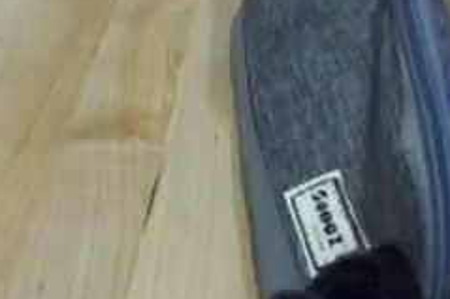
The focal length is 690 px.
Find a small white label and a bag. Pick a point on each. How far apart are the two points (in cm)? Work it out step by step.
Small white label: at (321, 207), depth ≈ 20.7 cm
Bag: at (358, 138), depth ≈ 20.5 cm
Offset in the image plane ≈ 2.4 cm
Depth offset = 20.7 − 20.5 = 0.2 cm
Total distance = √(offset in the image plane² + depth offset²) = √(2.4² + 0.2²) = 2.4 cm
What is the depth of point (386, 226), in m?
0.19
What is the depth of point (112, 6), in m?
0.38
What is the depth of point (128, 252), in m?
0.27
